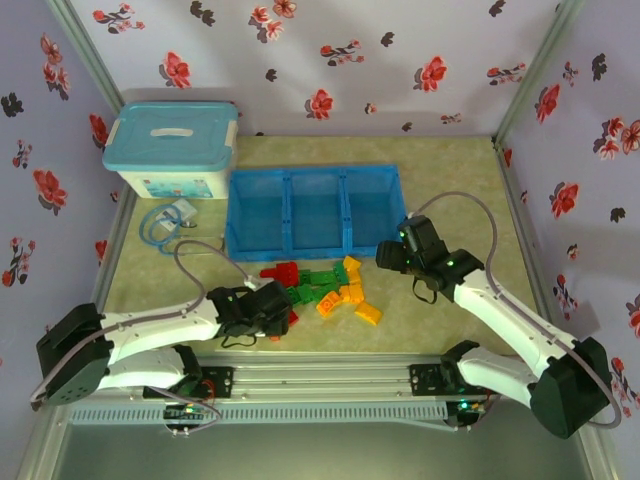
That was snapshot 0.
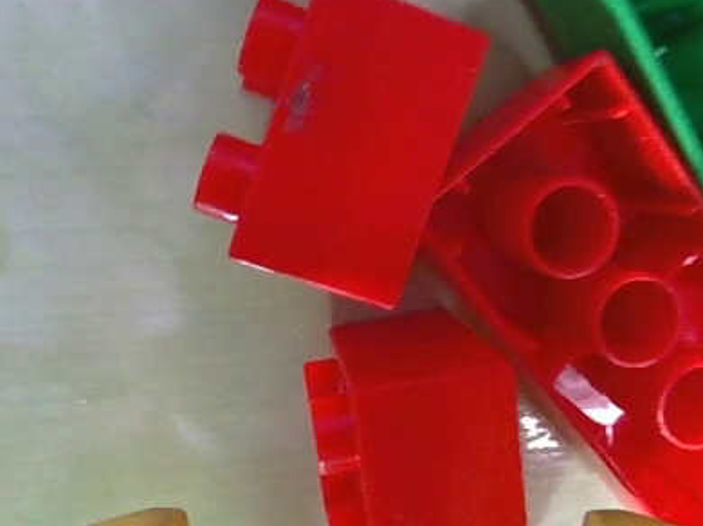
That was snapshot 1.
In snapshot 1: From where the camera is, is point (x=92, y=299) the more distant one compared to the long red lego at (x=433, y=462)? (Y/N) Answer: Y
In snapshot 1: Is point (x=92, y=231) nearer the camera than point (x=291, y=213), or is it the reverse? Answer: point (x=291, y=213)
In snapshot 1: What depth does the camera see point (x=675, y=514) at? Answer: approx. 10.2 centimetres
